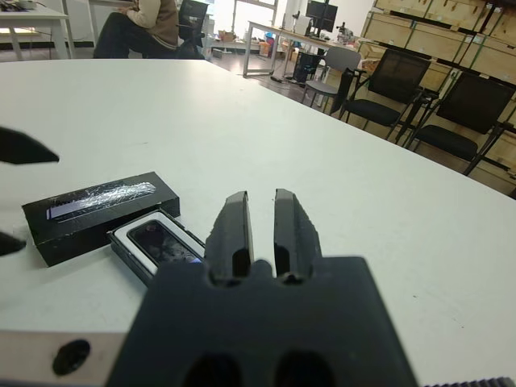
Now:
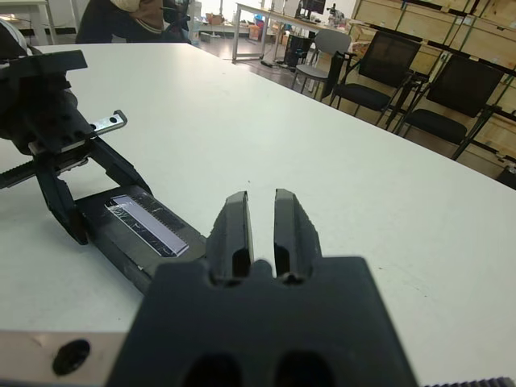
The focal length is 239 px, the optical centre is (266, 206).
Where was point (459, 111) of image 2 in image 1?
[470, 128]
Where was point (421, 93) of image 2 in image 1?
[431, 109]
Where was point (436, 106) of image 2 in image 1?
[446, 122]
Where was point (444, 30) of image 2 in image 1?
[454, 48]
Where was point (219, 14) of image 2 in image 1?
[231, 32]
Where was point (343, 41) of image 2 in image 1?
[353, 58]
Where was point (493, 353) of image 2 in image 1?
out of view
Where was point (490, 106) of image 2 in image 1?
[501, 123]
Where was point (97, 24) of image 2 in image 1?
[115, 39]
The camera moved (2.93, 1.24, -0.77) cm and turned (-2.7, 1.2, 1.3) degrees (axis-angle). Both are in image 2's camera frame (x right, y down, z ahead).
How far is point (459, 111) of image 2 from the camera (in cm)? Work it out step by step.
In image 1: (470, 128)
Lens distortion: small
Corrected for the turn = (470, 128) rotated by (2.7, -1.2, -1.3) degrees = (463, 112)
Disparity in x = 463 - 459 = 4 px, too small to triangulate
Estimated depth ≈ 246.0 cm
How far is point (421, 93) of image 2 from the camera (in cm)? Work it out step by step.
In image 1: (431, 109)
Lens distortion: small
Corrected for the turn = (431, 109) rotated by (2.7, -1.2, -1.3) degrees = (425, 93)
Disparity in x = 425 - 421 = 4 px, too small to triangulate
Estimated depth ≈ 261.8 cm
